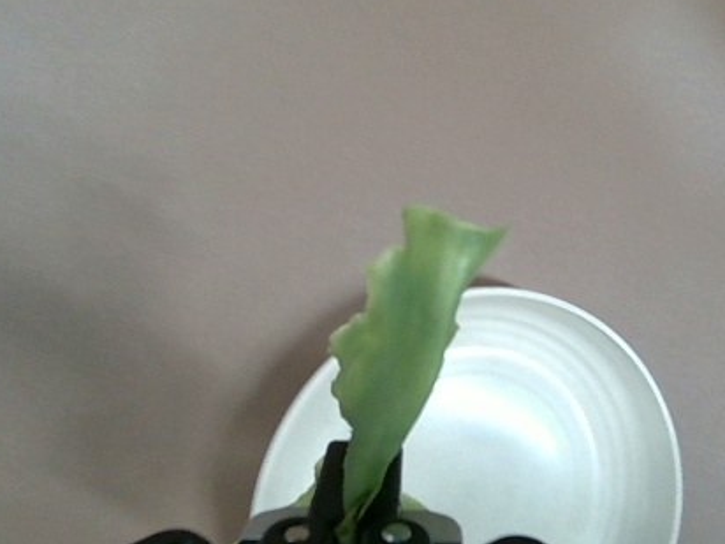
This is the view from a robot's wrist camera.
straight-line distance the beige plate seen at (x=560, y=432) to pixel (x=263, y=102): 20.0 centimeters
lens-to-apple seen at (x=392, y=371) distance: no apple in view
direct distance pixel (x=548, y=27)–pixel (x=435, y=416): 18.8 centimeters
